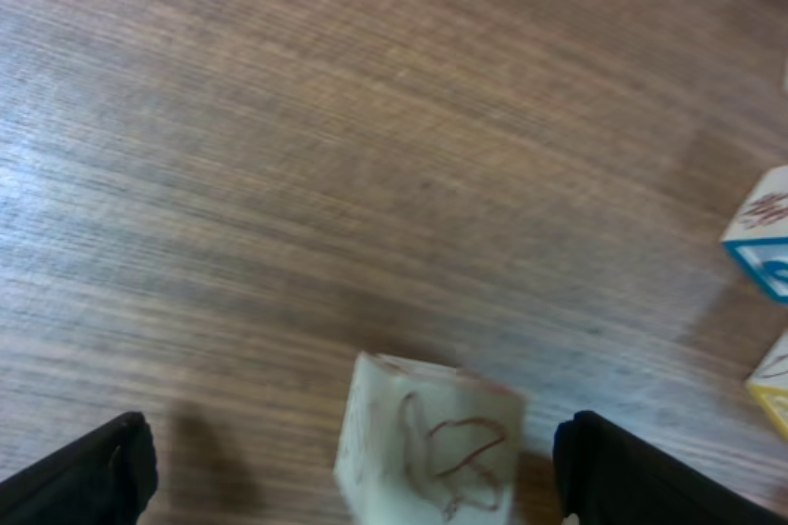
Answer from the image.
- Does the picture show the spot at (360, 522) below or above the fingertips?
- below
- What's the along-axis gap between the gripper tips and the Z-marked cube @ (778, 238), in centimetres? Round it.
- 5 cm
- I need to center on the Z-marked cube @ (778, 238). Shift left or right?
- right
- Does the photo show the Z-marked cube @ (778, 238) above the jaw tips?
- yes
